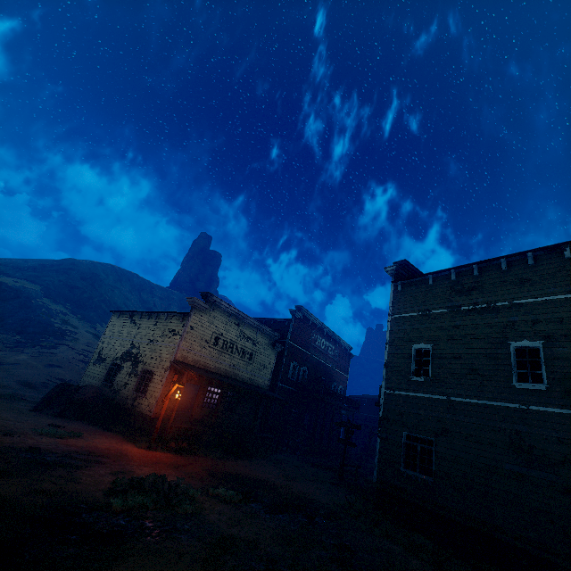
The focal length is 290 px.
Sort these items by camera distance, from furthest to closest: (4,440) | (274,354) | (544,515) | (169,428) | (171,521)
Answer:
(274,354)
(169,428)
(4,440)
(544,515)
(171,521)

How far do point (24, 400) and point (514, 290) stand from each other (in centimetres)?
2676

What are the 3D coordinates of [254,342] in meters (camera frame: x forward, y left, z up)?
(23.20, 2.50, -4.60)

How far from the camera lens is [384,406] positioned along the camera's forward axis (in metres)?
14.1

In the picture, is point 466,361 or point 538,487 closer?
point 538,487

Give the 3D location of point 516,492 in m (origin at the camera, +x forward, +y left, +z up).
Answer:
(9.30, -7.51, -6.75)

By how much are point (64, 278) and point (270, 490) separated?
5862cm

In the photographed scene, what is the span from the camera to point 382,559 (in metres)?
7.76

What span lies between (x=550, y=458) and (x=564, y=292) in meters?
5.72

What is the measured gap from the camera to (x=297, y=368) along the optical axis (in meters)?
28.5

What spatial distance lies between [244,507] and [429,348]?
10121 millimetres

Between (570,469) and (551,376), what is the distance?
2.77 meters

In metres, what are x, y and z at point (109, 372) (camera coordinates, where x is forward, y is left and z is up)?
(20.28, 12.52, -6.18)

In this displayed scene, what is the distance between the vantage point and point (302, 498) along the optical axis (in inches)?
456

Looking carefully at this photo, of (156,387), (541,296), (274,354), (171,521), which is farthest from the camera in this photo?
(274,354)

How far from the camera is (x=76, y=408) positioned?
15742 millimetres

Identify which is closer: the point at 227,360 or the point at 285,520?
the point at 285,520

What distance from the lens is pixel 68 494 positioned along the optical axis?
22.3ft

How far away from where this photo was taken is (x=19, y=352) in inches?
1136

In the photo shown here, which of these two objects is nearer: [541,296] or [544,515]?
[544,515]

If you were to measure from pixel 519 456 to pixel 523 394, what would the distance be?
2.03m

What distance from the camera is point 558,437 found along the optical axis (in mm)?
9078

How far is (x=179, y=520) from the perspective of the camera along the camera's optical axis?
271 inches
